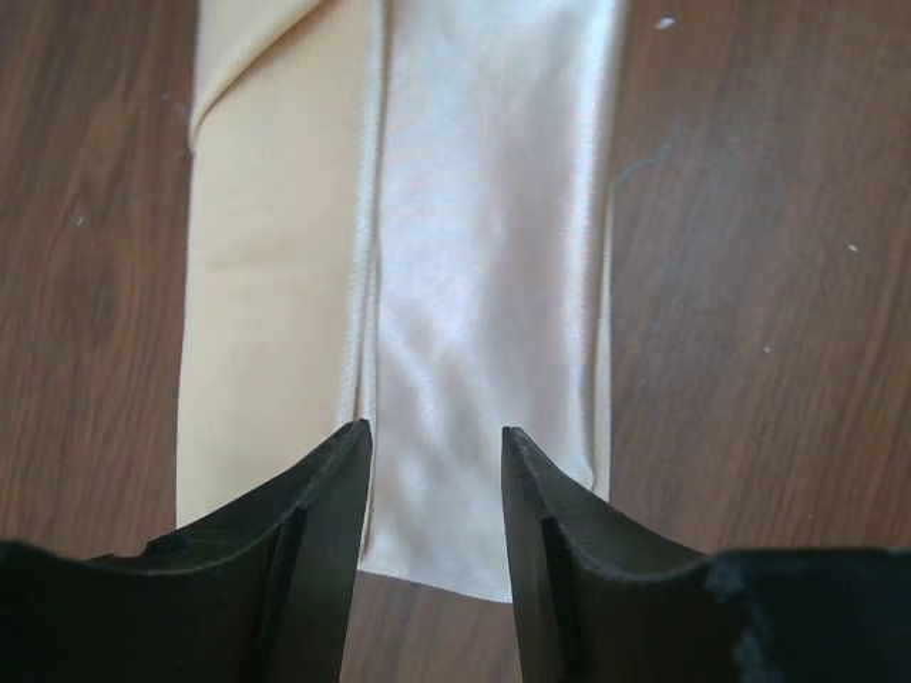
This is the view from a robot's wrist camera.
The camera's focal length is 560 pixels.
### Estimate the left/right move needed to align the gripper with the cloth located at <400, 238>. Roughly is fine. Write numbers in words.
Left seventeen millimetres.

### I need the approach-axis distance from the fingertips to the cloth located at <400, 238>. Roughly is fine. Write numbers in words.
One hundred one millimetres.

